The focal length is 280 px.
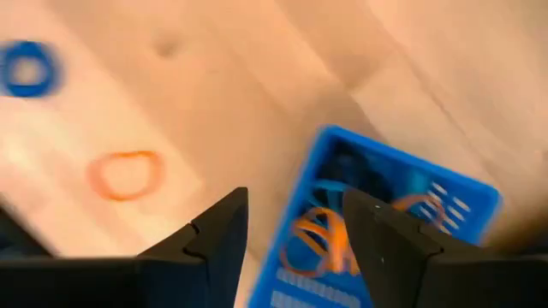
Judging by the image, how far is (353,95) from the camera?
0.213 metres

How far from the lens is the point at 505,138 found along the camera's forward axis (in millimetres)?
206

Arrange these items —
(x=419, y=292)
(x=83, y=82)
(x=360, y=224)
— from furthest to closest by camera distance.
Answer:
(x=83, y=82) > (x=360, y=224) > (x=419, y=292)

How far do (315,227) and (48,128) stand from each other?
0.838ft

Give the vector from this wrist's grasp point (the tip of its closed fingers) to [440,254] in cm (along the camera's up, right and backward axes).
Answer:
(-0.3, 2.6, 5.0)

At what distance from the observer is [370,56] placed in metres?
0.205

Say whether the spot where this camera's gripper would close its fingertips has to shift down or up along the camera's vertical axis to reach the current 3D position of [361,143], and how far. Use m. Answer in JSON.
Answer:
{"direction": "up", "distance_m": 0.024}

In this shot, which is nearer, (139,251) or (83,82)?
(83,82)

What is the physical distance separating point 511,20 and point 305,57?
141 millimetres

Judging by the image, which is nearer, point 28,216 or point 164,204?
point 164,204

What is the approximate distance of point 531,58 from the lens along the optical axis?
0.628 ft

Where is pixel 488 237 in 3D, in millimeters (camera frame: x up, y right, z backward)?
(-69, 177, -226)

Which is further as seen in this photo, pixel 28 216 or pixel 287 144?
pixel 28 216

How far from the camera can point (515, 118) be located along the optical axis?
0.202m

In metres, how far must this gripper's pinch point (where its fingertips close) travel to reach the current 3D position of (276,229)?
0.149

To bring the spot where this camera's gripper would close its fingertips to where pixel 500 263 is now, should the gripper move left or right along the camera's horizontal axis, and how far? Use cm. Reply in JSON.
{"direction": "right", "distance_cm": 2.5}

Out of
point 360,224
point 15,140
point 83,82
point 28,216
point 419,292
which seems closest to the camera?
point 419,292

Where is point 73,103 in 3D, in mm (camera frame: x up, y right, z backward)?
(44, -177, -245)

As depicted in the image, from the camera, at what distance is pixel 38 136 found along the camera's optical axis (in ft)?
0.847

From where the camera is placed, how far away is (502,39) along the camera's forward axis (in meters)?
0.191

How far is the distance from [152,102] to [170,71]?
0.102ft

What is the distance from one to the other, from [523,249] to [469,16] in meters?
0.173

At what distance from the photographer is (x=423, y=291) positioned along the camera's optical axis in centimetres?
6.0

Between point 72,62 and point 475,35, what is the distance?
0.316 m

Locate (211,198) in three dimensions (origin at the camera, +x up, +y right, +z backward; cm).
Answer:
(-4.0, -5.5, -25.0)

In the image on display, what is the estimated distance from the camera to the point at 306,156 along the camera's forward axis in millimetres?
229

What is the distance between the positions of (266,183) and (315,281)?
98 mm
